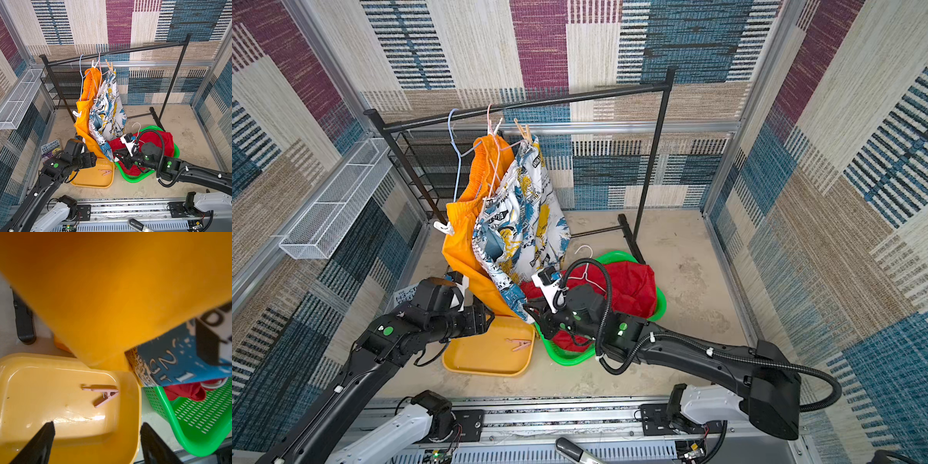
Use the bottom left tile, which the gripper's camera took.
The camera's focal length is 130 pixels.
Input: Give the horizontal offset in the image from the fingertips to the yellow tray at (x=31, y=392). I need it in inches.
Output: Just about 4.6 in left.
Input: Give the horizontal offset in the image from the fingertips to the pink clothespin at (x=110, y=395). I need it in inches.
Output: Just about 0.9 in right.
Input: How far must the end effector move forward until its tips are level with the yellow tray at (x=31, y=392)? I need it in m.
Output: 0.104 m or so.
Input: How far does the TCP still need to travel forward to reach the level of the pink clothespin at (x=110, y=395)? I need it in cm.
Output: That'd be 12.2 cm.
